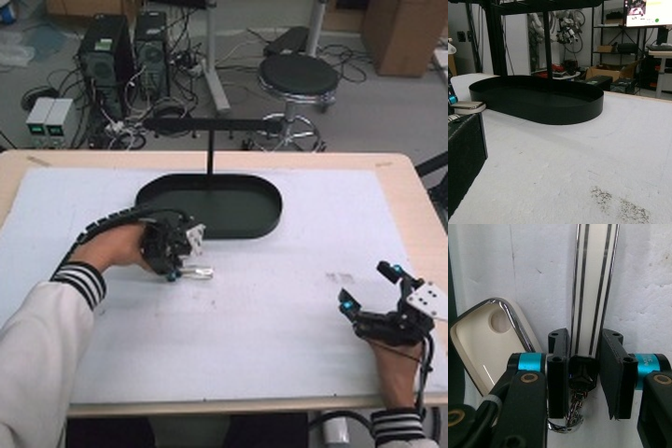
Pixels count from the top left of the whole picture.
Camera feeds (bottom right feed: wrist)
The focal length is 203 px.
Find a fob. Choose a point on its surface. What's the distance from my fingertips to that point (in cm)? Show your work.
Where the fingertips would meet: at (581, 349), depth ≈ 11.4 cm
Fob: at (590, 292), depth ≈ 8.0 cm
Forward = object depth - fingertip depth = 8.0 - 11.4 = -3.4 cm
Right of the fingertips ≈ 0.1 cm
Down from the fingertips ≈ -2.5 cm
Straight-line distance = √(forward² + right² + down²) = √((-3.4)² + 0.1² + (-2.5)²) = 4.2 cm
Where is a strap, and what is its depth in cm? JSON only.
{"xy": [593, 280], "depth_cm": 7.8}
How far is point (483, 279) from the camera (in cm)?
11.3
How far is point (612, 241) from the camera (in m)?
0.07
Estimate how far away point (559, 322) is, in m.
0.11
